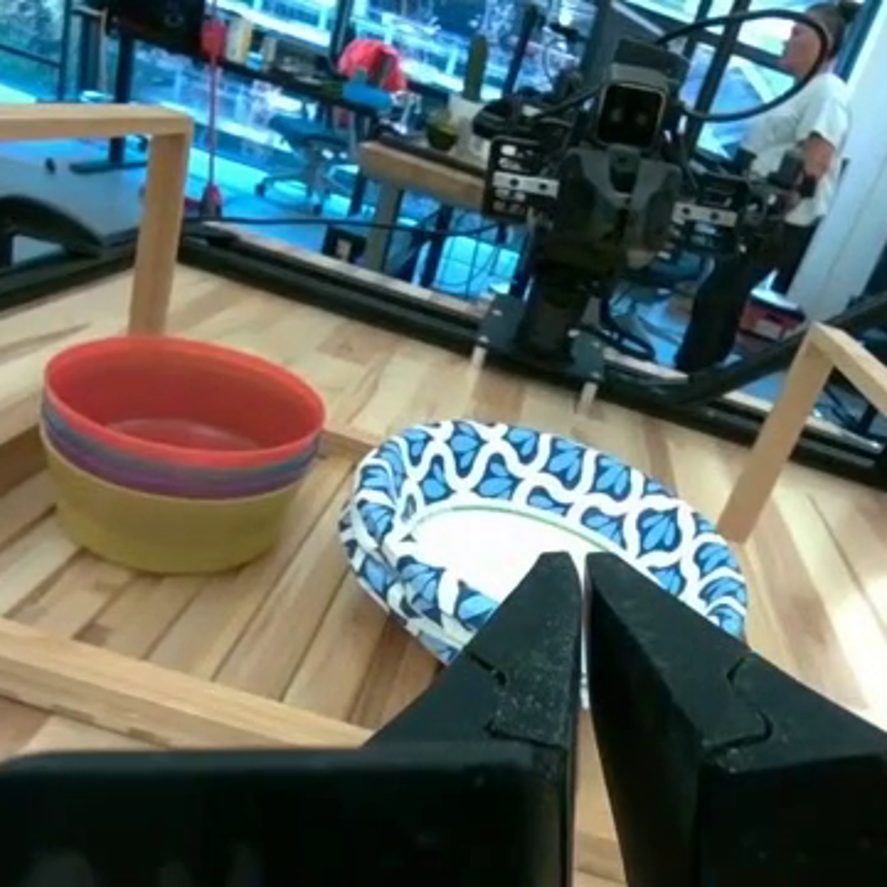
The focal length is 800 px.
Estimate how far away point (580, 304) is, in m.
0.744
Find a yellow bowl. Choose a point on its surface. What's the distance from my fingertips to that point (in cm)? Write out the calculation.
Where the fingertips would meet: at (581, 590), depth ≈ 11.0 cm
Yellow bowl: at (158, 533), depth ≈ 33.7 cm
Ahead = object depth - fingertip depth = 33.7 - 11.0 = 22.7 cm
Right of the fingertips ≈ -15.8 cm
Down from the fingertips ≈ 1.6 cm
Total distance = sqrt(ahead^2 + right^2 + down^2) = sqrt(22.7^2 + (-15.8)^2 + 1.6^2) = 27.7 cm
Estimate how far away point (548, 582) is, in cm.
9.3
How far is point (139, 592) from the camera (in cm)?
34.0
